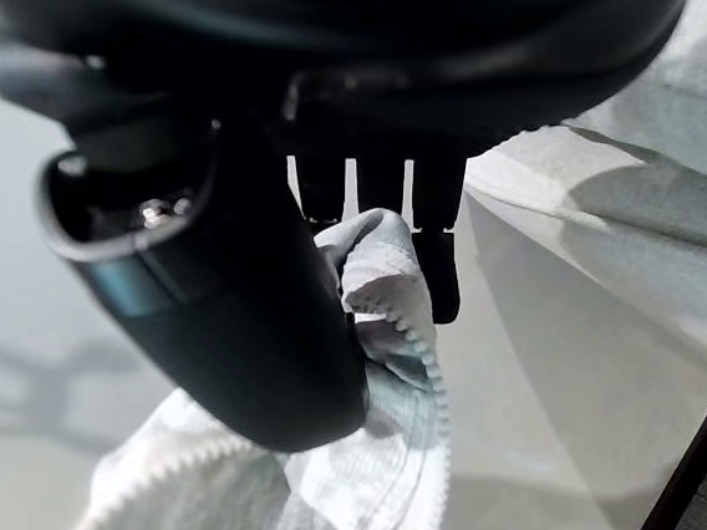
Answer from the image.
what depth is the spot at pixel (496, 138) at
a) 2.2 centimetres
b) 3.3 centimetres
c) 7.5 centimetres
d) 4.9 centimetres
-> c
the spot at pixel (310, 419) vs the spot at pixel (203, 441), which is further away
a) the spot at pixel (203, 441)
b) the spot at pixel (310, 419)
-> a
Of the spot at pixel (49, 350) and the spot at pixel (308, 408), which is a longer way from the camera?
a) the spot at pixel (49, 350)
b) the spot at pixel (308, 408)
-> a
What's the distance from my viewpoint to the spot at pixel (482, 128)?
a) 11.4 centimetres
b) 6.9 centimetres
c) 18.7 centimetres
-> b
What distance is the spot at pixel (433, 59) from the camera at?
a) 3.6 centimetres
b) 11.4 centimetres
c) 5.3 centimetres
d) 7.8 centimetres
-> c
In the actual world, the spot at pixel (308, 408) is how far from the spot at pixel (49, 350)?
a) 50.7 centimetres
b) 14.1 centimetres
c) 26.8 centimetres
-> a
